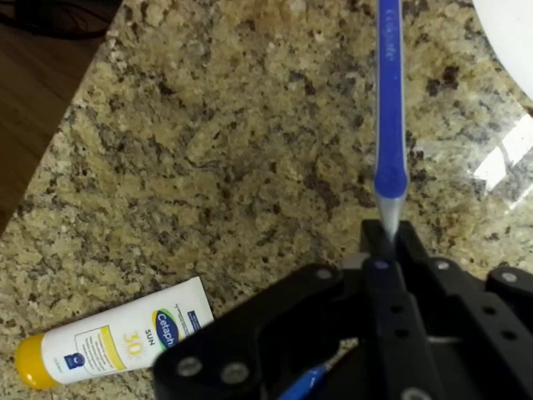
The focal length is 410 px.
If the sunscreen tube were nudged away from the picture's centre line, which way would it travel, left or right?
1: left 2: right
1: left
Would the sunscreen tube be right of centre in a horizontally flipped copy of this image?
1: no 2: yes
2: yes
